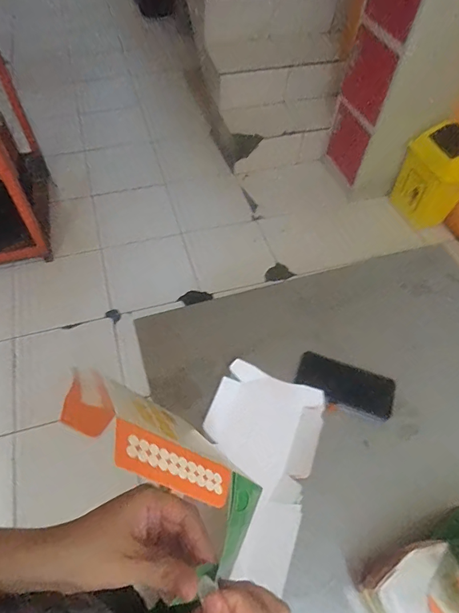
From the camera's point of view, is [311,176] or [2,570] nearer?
[2,570]

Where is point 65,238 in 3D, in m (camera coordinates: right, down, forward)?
(-0.770, -0.320, 1.847)

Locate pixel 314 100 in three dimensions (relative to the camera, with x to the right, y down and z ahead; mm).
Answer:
(363, -880, 1684)

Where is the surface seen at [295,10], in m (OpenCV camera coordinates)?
(0.256, -1.147, 1.528)

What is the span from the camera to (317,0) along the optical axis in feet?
4.910

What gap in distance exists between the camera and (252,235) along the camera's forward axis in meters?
1.819

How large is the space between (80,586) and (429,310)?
727mm

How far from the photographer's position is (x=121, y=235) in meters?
1.870

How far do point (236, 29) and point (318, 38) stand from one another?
33.5 cm

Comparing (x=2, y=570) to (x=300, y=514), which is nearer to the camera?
(x=2, y=570)

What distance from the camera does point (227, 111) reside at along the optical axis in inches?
72.00

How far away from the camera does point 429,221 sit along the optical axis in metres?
1.651

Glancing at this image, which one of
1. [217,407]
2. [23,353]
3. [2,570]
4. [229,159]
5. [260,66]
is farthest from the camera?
[229,159]

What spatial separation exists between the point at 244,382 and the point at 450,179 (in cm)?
133.0

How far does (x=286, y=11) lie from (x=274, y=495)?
1.720 meters

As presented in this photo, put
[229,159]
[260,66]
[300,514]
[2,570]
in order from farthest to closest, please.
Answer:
1. [229,159]
2. [260,66]
3. [300,514]
4. [2,570]

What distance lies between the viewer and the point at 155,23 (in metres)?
1.789

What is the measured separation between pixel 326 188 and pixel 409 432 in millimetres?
1340

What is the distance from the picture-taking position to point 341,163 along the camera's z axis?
1.707m

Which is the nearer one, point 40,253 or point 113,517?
point 113,517

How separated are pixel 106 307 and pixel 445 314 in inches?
52.75

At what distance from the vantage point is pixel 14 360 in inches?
59.33

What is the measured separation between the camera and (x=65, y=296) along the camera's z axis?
1.739m
